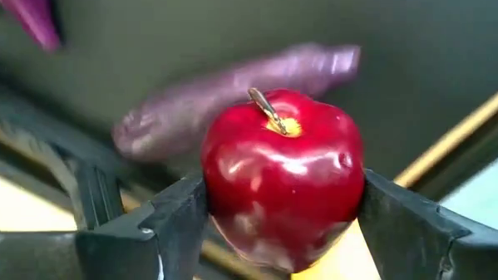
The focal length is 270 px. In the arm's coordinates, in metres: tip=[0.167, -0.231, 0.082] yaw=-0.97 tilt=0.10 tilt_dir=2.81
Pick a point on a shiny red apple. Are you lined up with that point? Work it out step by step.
Shiny red apple: at (282, 172)
Going straight down, the gripper lands at: (274, 180)
Error right in the image: about 0.003 m
Error up in the image: about 0.016 m
Image right, in the arm's axes = (cos(yaw), sin(yaw)) = (cos(-0.97), sin(-0.97)) = (0.565, -0.825)
Image up, in the arm's axes = (-sin(yaw), cos(yaw)) = (0.825, 0.565)
Move = error right * image right + error up * image up = 0.003 * (0.565, -0.825) + 0.016 * (0.825, 0.565) = (0.015, 0.007) m
Target = tip + move = (0.167, -0.231) + (0.015, 0.007) = (0.182, -0.224) m
Length of the move = sqrt(0.015^2 + 0.007^2) = 0.017 m
Lined up (within 0.02 m)? 0.017 < 0.02, so yes
